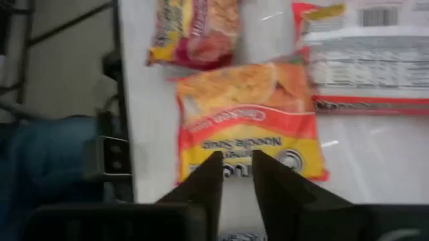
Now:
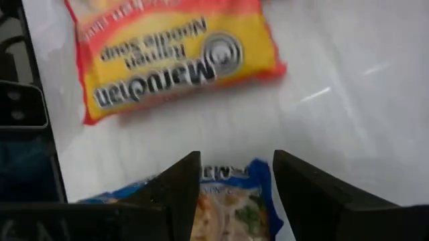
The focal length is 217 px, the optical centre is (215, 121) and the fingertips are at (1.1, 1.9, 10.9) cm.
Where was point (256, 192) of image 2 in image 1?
out of view
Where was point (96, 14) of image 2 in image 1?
[201, 115]
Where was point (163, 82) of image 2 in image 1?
[246, 173]
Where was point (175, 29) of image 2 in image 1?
[259, 140]
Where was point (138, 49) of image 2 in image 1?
[230, 147]
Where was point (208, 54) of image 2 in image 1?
[280, 161]
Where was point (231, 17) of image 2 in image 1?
[299, 141]
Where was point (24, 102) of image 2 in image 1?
[121, 154]
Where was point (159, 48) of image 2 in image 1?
[246, 149]
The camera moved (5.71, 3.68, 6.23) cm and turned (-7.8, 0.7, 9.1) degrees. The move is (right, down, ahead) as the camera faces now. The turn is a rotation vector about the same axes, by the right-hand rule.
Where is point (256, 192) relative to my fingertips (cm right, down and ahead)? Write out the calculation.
Match in image 1: out of view, so can't triangulate
Depth by eye ≈ 10.1 cm
Right of the camera = (x - centre x) * depth / focal length = (256 - 215) * 10.1 / 217 = 1.9 cm
Down from the camera = (y - centre y) * depth / focal length = (192 - 121) * 10.1 / 217 = 3.3 cm
Offset = (right, down, depth) - fingertips = (1.9, 3.3, 10.1) - (1.1, 1.9, 10.9) = (0.8, 1.4, -0.8) cm
Between the fingers? maybe
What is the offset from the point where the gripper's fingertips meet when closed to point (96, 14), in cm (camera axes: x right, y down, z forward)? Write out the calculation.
Match in image 1: (201, 115)
Lens distortion: small
Corrected for the turn = (201, 115) rotated by (7.8, -0.7, -9.1) degrees = (195, 88)
Shift in x = 195 - 96 = 99 px
Pixels from centre = 195 - 215 = -20 px
Depth = (focal length * move right - pixels from centre * move ahead) / shift = (217 * 5.71 - (-20) * 6.23) / 99 = (1239.07 - (-124.6)) / 99 = 1363.67 / 99 = 13.8 cm
Right of the camera ≈ -7.8 cm
Down from the camera ≈ -6.8 cm
Offset = (right, down, depth) - fingertips = (-7.8, -6.8, 13.8) - (1.1, 1.9, 10.9) = (-8.9, -8.7, 2.9) cm
Between the fingers? no
